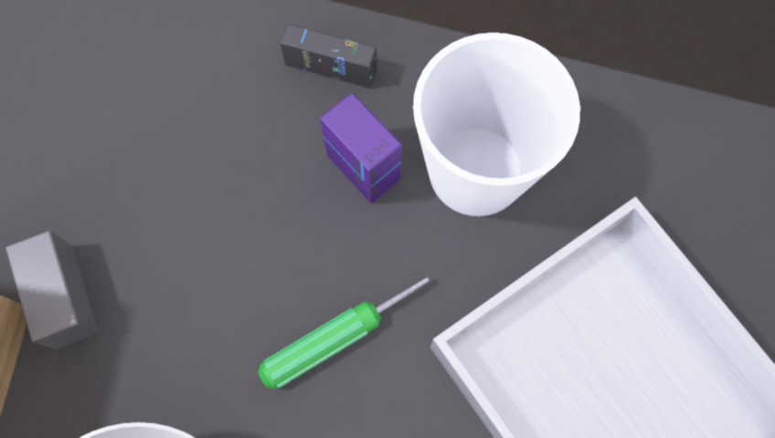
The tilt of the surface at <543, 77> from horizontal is 82 degrees.
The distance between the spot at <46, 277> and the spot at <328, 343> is 0.141 m.
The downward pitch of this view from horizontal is 73 degrees.
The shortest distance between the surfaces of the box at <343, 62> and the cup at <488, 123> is 0.046 m.
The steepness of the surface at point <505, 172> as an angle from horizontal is 0 degrees.
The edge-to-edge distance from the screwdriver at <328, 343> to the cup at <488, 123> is 0.040 m.
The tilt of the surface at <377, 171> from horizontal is 90 degrees.
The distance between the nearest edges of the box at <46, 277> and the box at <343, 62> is 0.153 m.
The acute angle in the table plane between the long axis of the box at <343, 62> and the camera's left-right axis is 17 degrees.
